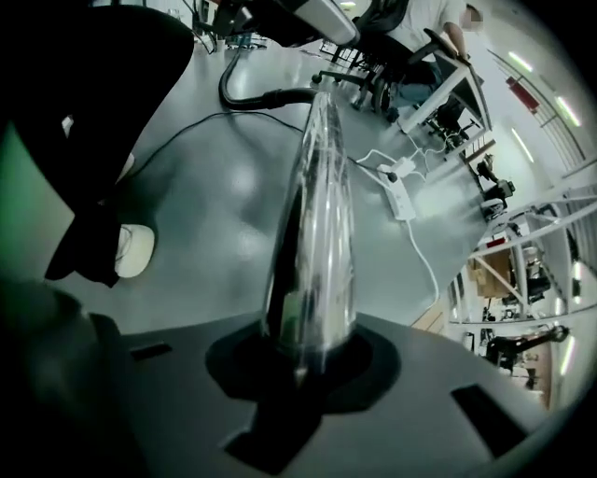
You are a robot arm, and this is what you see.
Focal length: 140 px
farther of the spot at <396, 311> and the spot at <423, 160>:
spot at <423, 160>
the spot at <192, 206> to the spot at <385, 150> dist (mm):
804
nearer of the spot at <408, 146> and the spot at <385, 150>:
spot at <385, 150>
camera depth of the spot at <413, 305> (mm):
350
